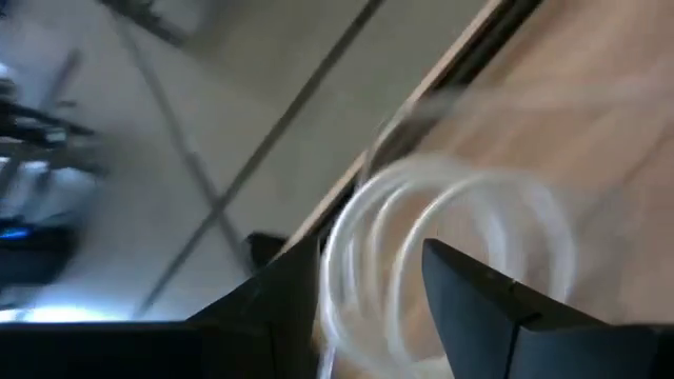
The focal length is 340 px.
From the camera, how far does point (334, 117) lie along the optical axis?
1.50 meters

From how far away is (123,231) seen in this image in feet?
7.40

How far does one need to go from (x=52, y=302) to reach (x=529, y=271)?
342.6 cm

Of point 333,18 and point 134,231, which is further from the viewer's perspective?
point 134,231

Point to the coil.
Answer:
(453, 237)

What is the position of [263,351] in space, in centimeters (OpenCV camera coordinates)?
(-1.3, 2.7, 5.7)

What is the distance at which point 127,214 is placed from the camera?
7.442ft

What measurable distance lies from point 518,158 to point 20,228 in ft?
10.59

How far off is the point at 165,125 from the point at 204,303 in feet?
4.18

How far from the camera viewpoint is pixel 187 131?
2.11 m

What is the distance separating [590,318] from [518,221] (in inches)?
7.65

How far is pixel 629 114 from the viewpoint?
0.23m

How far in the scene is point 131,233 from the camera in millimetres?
2197

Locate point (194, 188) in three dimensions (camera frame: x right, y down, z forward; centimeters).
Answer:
(-82.6, -1.9, 192.5)

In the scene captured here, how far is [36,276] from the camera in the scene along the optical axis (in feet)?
8.16

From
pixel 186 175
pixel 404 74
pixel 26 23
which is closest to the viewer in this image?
pixel 404 74

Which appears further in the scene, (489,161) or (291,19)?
(291,19)

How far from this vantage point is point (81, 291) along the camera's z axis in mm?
2378
